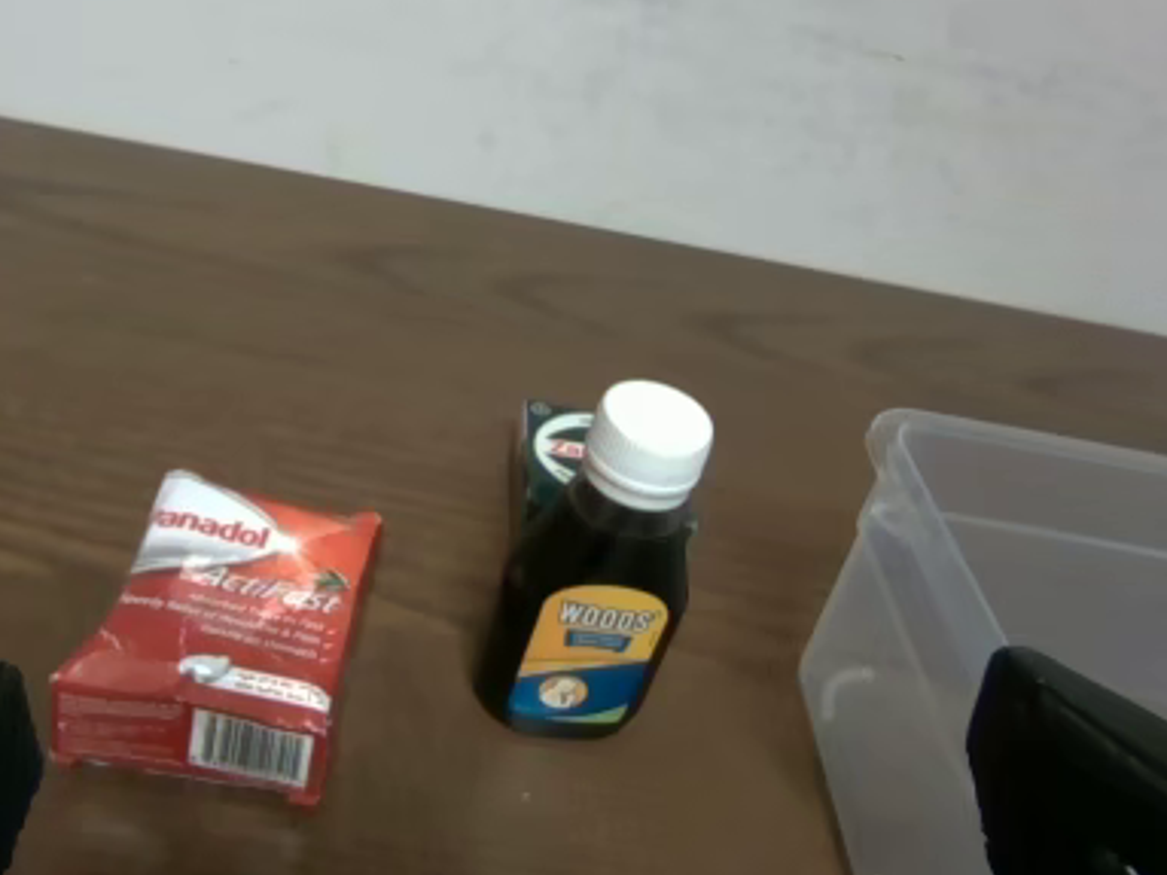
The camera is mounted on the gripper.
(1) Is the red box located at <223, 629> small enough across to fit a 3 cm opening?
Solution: No
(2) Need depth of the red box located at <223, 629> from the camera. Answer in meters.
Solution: 0.257 m
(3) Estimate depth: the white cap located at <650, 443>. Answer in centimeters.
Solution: 24.4 cm
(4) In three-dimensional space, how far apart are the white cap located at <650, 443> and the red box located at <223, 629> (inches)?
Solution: 4.7 in
